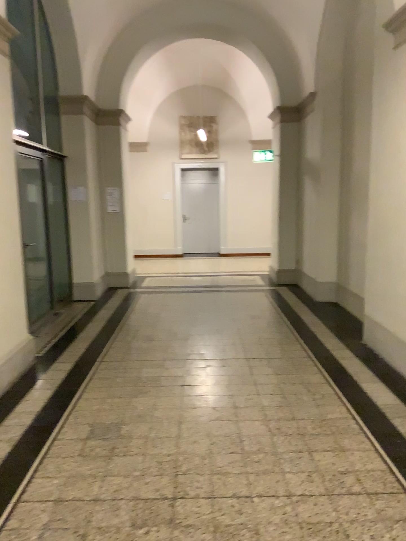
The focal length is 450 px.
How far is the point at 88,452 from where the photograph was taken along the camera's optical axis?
2746 mm

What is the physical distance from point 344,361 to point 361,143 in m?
2.22

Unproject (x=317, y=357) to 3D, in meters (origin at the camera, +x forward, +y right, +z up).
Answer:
(4.28, 1.10, -0.88)

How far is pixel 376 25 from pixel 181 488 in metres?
4.37

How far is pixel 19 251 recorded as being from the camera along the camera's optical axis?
3.86m

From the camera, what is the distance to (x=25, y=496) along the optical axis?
2.36m

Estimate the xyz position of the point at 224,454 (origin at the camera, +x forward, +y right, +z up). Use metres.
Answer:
(2.71, 0.13, -1.15)

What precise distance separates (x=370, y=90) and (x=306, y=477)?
364 centimetres

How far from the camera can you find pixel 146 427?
9.99 ft

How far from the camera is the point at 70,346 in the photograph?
4734mm

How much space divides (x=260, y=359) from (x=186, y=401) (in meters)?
1.09

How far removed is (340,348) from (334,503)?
233 cm

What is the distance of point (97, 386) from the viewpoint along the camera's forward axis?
3.70 metres

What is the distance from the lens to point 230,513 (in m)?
2.21

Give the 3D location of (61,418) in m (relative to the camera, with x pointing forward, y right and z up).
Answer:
(3.15, -0.99, -1.08)

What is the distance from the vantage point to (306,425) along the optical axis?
305 centimetres

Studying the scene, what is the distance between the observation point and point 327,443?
2.81 metres

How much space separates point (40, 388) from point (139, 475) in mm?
1548
